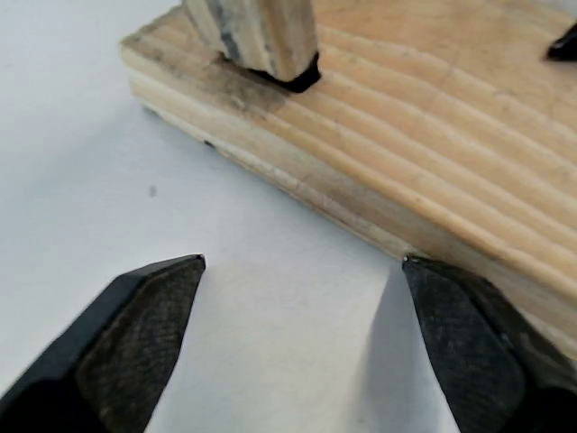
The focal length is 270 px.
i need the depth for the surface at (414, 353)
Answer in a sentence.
From where the picture was taken, the surface at (414, 353) is about 9.2 cm away.
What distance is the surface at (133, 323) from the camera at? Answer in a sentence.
The surface at (133, 323) has a depth from the camera of 6.1 cm.
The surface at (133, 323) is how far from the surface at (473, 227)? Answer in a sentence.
Measured in 3D, the distance from the surface at (473, 227) to the surface at (133, 323) is 9.2 cm.
